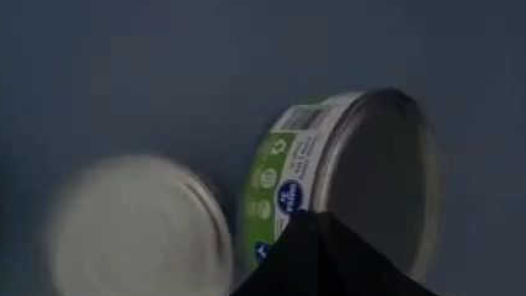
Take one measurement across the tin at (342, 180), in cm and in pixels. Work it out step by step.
Physical span ≈ 6.7 cm
Edge pixels: (248, 175), (438, 186)
Span in pixels = √((438 - 248)² + (186 - 175)²) = 190 px
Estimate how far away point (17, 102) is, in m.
0.214
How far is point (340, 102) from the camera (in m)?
0.125
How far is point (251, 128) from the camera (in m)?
0.198
